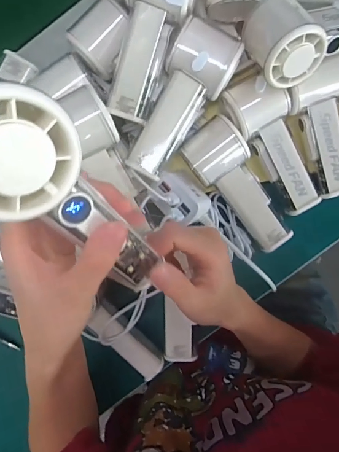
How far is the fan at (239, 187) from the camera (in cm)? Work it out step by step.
Endpoints: (199, 129), (284, 242)
True span ≈ 15.2 cm
Apparent span = √((284 - 199)² + (242 - 129)²) = 141 px
Focal length ≈ 340 px
Distance from the camera = focal length · true span / apparent span = 340 · 15.2 / 141 = 36.7 cm
